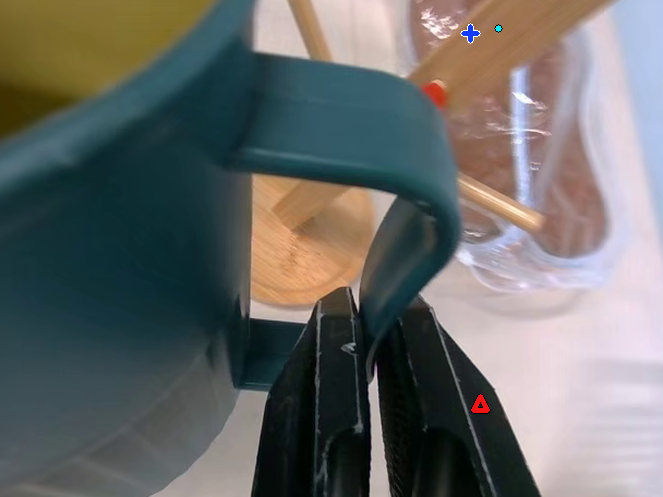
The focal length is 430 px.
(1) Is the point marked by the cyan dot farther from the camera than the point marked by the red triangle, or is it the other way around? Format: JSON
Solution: {"value": "point marked by the cyan dot"}
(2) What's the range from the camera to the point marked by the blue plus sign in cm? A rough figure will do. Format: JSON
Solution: {"value_cm": 12}
